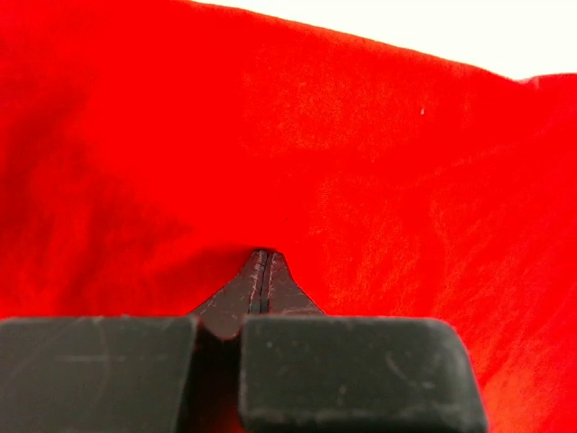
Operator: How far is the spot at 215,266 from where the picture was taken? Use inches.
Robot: 5.9 in
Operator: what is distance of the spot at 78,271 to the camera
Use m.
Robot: 0.137 m
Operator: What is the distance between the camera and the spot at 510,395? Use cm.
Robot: 21.2 cm
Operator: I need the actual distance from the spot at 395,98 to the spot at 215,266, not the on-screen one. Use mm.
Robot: 109 mm
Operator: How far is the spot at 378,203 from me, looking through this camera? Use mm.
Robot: 167 mm
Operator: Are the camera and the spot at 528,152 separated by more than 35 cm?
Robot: No
